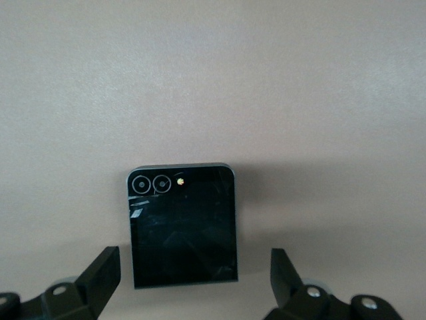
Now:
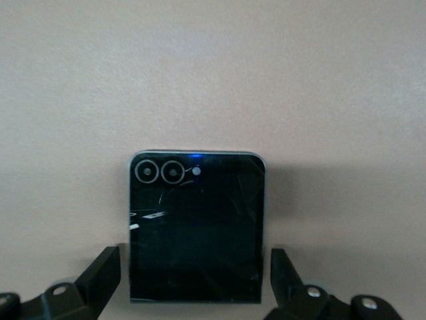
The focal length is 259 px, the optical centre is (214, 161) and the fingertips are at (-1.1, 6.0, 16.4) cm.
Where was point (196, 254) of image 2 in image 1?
[185, 245]
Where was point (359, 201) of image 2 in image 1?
[316, 191]
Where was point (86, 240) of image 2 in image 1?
[90, 239]
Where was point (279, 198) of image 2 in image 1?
[251, 191]
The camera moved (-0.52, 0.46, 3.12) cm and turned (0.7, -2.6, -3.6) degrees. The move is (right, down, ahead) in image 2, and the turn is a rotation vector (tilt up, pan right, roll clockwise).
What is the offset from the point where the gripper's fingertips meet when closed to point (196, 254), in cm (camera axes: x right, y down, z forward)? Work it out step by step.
In image 1: (185, 245)
Lens distortion: small
Without the rotation = (185, 245) rotated by (-0.7, 2.6, 3.6) degrees = (191, 247)
Disparity in y = 247 - 254 = -7 px, too small to triangulate
Estimated depth ~ 13.9 cm
Right of the camera = (x - centre x) * depth / focal length = (196 - 214) * 13.9 / 259 = -1.0 cm
Down from the camera = (y - centre y) * depth / focal length = (254 - 161) * 13.9 / 259 = 5.0 cm
From the fingertips = (right, down, depth) - fingertips = (-1.0, 5.0, 13.9) - (-1.1, 6.0, 16.4) = (0.1, -1.0, -2.5) cm
Is that point where the fingertips would close? maybe
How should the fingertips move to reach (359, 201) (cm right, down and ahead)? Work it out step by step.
In image 1: (316, 191)
Lens distortion: small
Without the rotation = (316, 191) rotated by (-0.7, 2.6, 3.6) degrees = (328, 202)
Disparity in x = 328 - 359 = -31 px
Pixels from centre = 328 - 214 = 114 px
Depth = (focal length * move right - pixels from centre * move ahead) / disparity = (259 * (-0.52) - 114 * 3.12) / (-31) = (-134.68 - 355.68) / (-31) = -490.36 / (-31) = 15.8 cm
Right of the camera = (x - centre x) * depth / focal length = (359 - 214) * 15.8 / 259 = 8.8 cm
Down from the camera = (y - centre y) * depth / focal length = (201 - 161) * 15.8 / 259 = 2.4 cm
From the fingertips = (right, down, depth) - fingertips = (8.8, 2.4, 15.8) - (-1.1, 6.0, 16.4) = (9.9, -3.6, -0.6) cm
Is that point where the fingertips would close? no
